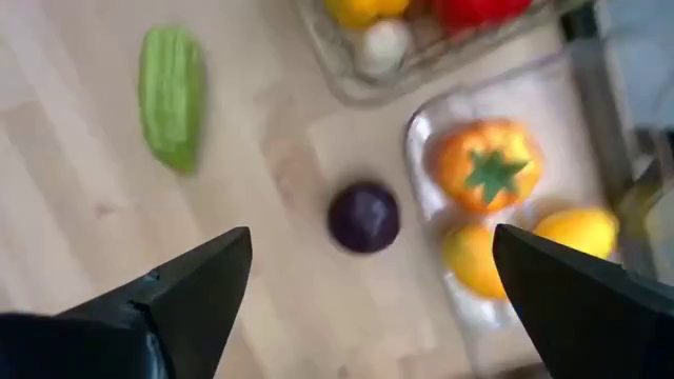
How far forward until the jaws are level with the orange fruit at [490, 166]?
It's 155 mm.

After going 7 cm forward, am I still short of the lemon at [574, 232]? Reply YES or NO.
YES.

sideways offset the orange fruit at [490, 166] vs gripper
Best guess: 107 mm right.

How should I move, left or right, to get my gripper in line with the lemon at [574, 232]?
From what I can see, right.

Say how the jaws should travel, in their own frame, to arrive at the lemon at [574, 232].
You'd move 189 mm right, 77 mm down and 159 mm forward.

